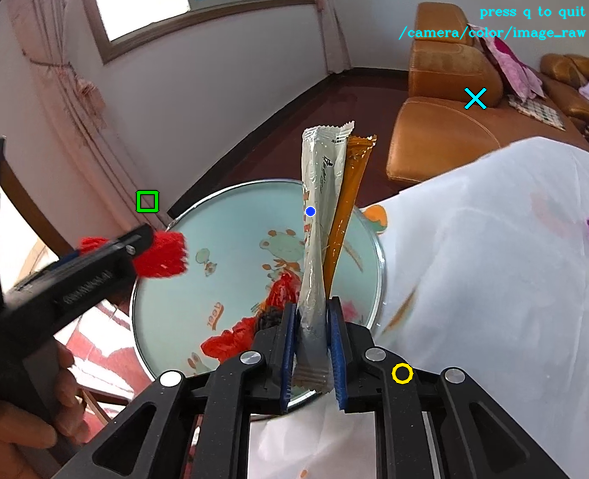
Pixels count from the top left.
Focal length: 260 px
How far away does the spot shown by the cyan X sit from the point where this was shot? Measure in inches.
30.1 inches

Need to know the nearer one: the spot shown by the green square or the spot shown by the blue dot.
the spot shown by the blue dot

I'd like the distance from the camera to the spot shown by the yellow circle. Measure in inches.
2.6 inches

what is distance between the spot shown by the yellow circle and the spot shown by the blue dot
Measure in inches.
3.2 inches

